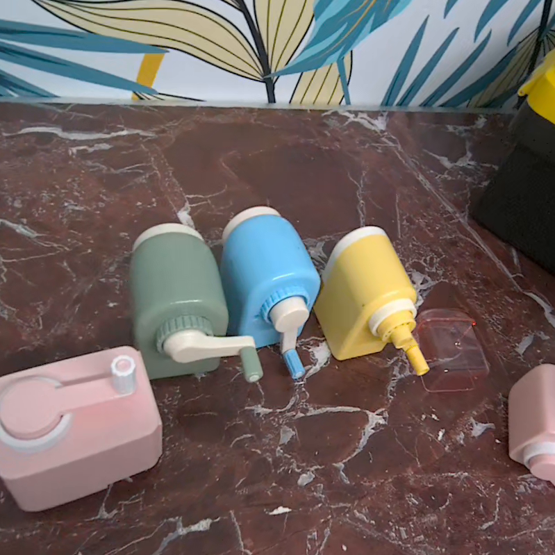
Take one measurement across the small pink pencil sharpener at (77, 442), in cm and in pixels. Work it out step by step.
Actual size ≈ 7.2 cm
Opposite edges: (53, 363), (92, 492)
Apparent size = sqrt((92 - 53)^2 + (492 - 363)^2) = 135 px
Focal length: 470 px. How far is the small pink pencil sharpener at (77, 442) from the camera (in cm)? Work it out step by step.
Distance from the camera = focal length * actual size / apparent size = 470 * 7.2 / 135 = 25.1 cm
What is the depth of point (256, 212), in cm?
33.2
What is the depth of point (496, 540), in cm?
33.6
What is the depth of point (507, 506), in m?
0.35
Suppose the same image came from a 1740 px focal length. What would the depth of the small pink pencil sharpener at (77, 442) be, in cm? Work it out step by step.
Distance from the camera = focal length * actual size / apparent size = 1740 * 7.2 / 135 = 92.8 cm
